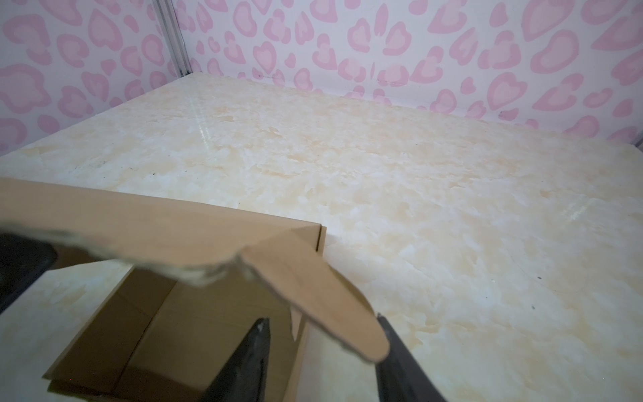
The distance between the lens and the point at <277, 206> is 31.9 centimeters.
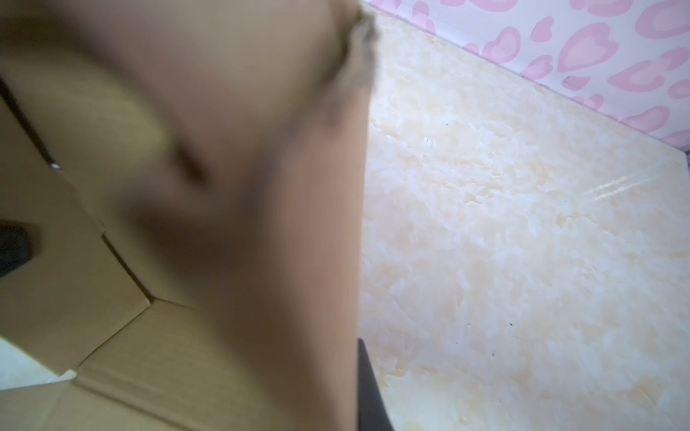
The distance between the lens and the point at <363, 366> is 7.7 centimeters.
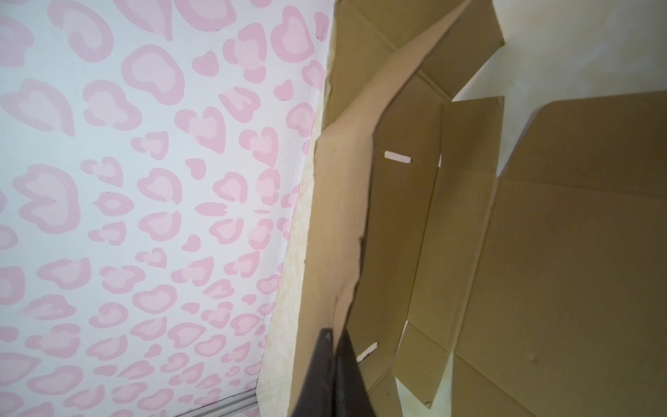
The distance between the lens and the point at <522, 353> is 15.6 centimeters.
